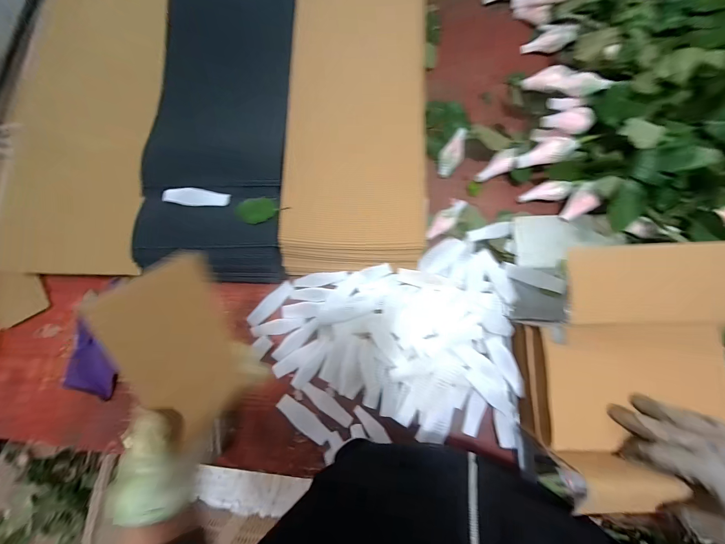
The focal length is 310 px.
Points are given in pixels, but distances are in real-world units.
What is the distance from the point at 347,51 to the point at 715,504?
69.7cm

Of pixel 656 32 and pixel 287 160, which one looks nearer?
pixel 287 160

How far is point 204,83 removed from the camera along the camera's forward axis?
1.550 ft

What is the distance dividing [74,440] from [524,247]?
0.826 meters

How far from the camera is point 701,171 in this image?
452 millimetres

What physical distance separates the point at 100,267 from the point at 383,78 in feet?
2.444

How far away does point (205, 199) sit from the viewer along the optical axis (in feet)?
1.526

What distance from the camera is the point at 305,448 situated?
0.479 meters

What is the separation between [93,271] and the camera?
0.715 meters

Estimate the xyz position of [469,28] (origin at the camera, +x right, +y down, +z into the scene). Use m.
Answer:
(0.222, -0.506, 0.653)

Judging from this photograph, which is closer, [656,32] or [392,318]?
[392,318]

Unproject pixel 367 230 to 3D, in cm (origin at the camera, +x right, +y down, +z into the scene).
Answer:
(0.8, -7.1, 53.7)

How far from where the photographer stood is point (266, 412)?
0.495 meters

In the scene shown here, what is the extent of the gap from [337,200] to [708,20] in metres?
0.648

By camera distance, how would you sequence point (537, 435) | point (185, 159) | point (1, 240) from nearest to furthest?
point (537, 435)
point (185, 159)
point (1, 240)

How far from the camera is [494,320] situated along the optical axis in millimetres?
469

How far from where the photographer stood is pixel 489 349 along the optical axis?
468mm

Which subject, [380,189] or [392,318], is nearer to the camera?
[392,318]

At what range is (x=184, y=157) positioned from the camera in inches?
18.33

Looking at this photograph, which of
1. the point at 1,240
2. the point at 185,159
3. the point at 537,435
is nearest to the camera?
the point at 537,435

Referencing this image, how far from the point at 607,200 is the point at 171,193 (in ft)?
2.122

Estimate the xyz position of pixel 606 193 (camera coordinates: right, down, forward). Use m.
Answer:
(0.362, -0.117, 0.467)

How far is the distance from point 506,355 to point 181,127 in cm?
58.2
